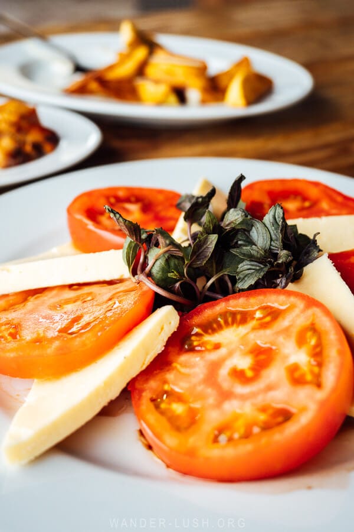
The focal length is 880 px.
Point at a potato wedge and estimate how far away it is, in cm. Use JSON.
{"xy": [176, 70], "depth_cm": 54.8}
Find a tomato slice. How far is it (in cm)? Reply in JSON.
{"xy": [128, 206], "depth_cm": 41.3}
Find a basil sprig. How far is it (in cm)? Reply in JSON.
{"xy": [216, 250], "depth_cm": 34.7}
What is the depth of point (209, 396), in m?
0.303
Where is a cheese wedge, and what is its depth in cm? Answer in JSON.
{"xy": [214, 203], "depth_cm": 38.7}
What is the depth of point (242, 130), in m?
0.544
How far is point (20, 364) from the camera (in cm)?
32.1
